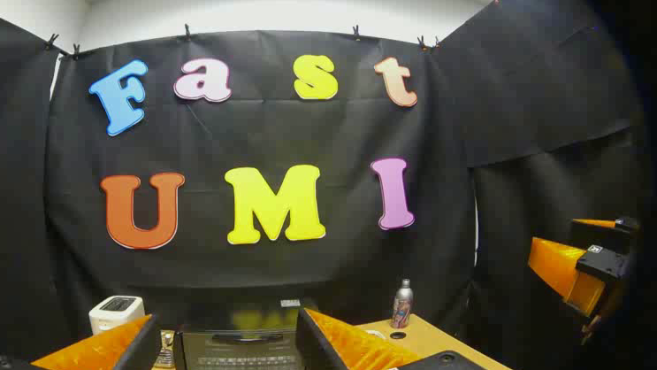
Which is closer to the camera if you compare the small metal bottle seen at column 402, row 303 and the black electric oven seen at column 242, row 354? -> black electric oven
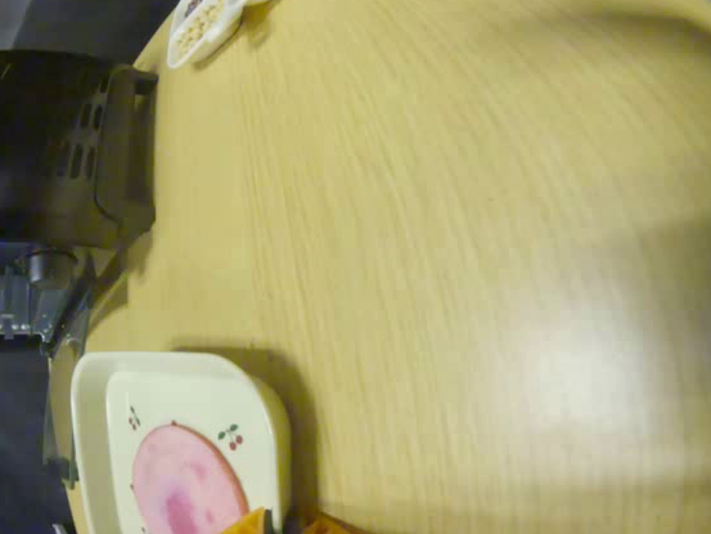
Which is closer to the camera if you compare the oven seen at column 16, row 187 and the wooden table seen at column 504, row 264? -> wooden table
